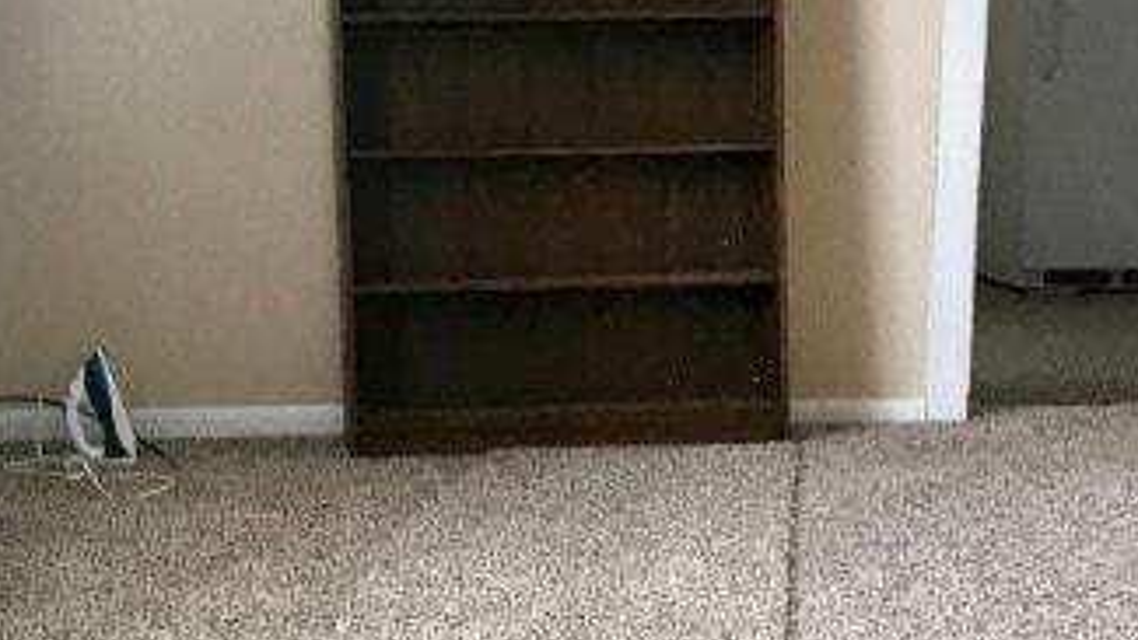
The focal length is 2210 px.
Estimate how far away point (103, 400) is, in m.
4.41
